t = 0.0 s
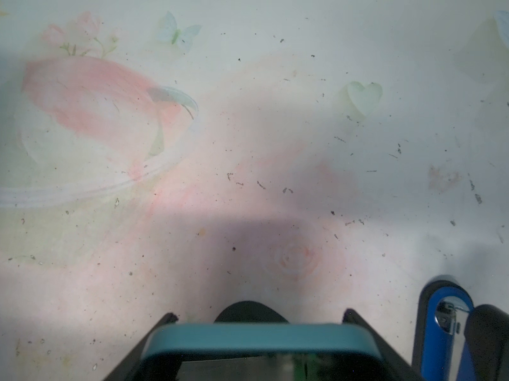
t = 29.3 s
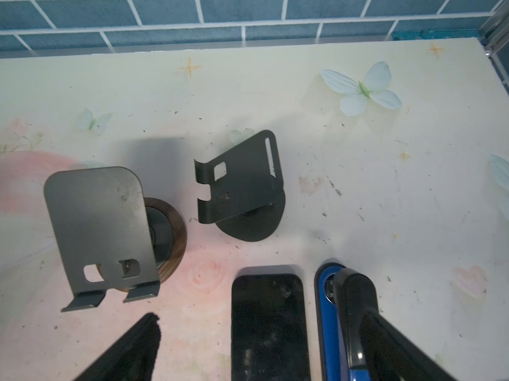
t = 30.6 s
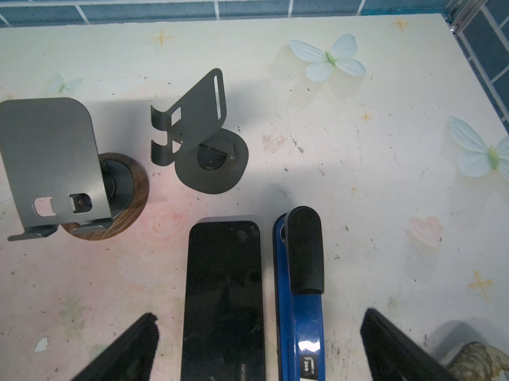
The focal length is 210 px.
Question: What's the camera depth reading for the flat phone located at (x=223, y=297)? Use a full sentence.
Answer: Looking through the camera, the flat phone located at (x=223, y=297) is about 19.7 centimeters away.

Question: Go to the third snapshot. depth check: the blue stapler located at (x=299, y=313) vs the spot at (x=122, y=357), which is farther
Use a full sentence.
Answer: Out of the blue stapler located at (x=299, y=313) and the spot at (x=122, y=357), the one further from the camera is the blue stapler located at (x=299, y=313).

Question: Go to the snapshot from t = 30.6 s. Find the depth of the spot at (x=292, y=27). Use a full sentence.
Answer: The spot at (x=292, y=27) appears at a camera distance of 35.0 centimeters.

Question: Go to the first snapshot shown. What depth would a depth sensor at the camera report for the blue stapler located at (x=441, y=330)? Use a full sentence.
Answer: The camera is separated from the blue stapler located at (x=441, y=330) by 17.1 centimeters.

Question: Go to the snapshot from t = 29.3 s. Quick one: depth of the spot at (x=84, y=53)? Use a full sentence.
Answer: From the look of it, the spot at (x=84, y=53) is 34.8 centimeters from the camera.

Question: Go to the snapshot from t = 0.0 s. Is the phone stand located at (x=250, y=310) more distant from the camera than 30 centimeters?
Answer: no

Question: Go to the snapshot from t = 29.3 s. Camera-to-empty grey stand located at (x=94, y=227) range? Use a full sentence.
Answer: Relative to the camera, the empty grey stand located at (x=94, y=227) sits at a depth of 16.9 centimeters.

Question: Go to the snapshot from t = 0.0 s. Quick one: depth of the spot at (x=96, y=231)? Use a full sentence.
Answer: In camera coordinates, the spot at (x=96, y=231) has a depth of 20.1 centimeters.

